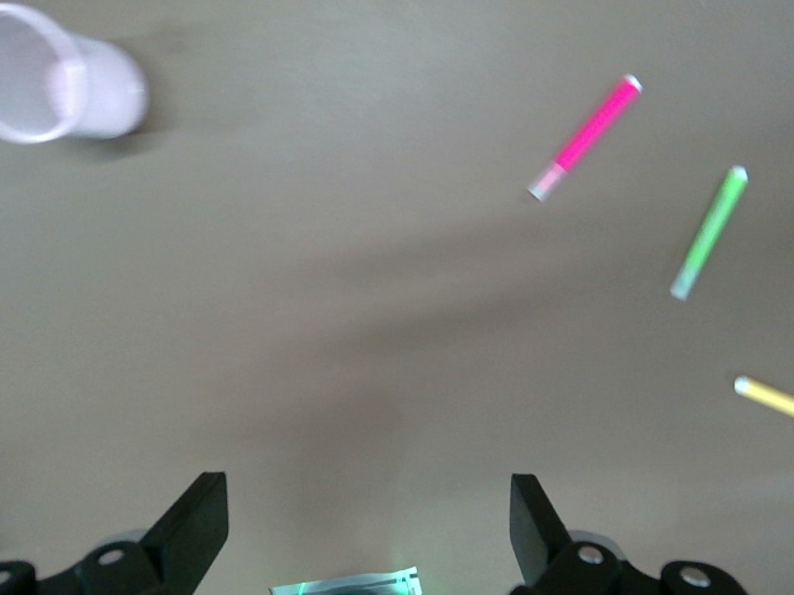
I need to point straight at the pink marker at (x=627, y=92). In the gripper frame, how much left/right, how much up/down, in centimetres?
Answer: 21.6 cm right, then 23.0 cm up
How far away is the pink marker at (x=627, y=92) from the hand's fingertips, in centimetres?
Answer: ~43.1 cm
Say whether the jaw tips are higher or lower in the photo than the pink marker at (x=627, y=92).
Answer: lower
